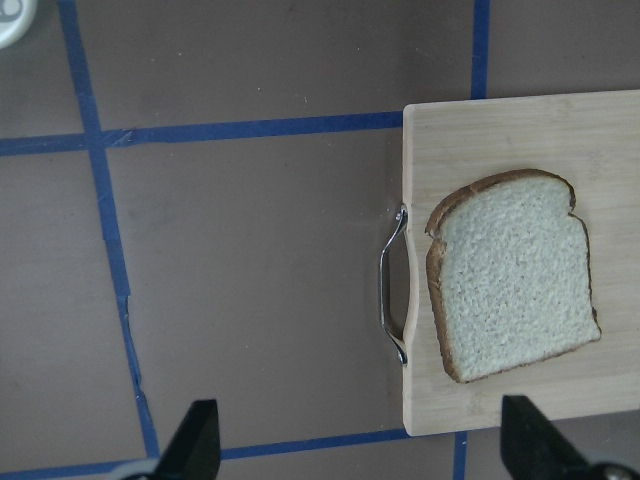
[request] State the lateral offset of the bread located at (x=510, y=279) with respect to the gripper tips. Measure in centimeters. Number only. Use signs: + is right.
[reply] +11.1
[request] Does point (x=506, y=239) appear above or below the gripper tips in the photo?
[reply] above
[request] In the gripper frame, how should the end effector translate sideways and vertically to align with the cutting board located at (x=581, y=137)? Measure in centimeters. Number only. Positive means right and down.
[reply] (+15.0, -10.7)
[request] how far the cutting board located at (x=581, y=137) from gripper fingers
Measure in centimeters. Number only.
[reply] 23.3
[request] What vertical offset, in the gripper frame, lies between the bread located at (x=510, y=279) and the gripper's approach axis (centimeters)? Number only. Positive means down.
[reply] -1.6
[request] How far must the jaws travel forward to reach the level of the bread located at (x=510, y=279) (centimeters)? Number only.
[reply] 14.7
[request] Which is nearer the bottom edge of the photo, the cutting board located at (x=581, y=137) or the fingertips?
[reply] the fingertips
